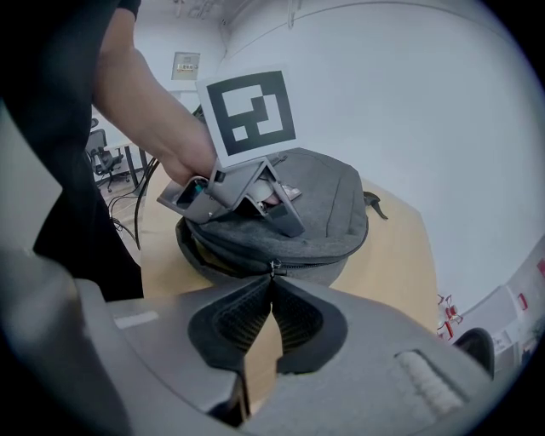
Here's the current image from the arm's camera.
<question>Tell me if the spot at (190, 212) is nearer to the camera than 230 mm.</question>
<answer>Yes.</answer>
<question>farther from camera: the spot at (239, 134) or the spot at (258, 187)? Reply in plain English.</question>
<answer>It's the spot at (258, 187).</answer>
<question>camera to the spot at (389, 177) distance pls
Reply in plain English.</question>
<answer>About 569 mm from the camera.</answer>
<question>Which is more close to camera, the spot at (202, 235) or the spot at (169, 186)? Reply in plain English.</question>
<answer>The nearer one is the spot at (169, 186).</answer>
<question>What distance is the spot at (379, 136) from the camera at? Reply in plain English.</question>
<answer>The spot at (379, 136) sits about 536 mm away.</answer>
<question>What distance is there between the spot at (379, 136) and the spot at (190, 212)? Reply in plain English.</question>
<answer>921 mm or so.</answer>
